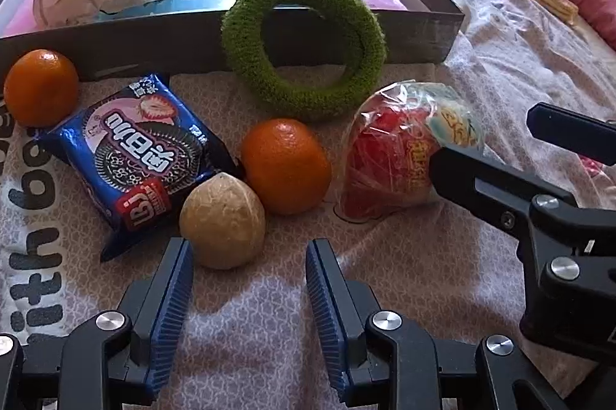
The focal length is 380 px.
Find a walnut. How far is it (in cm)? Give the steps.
Location: (223, 221)
Edges: (201, 183), (247, 264)
Size in pixels = sqrt((247 - 201)^2 + (264 - 183)^2) = 93 px
Actual size: about 3.3 cm
Distance = focal length * actual size / size in pixels = 380 * 3.3 / 93 = 13.5 cm
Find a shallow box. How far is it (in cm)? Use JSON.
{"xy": [112, 48], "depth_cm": 17.5}
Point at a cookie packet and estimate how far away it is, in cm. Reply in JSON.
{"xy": [136, 152], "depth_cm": 14.1}
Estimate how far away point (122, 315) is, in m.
0.081
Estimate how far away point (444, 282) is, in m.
0.136
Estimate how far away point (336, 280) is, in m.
0.093
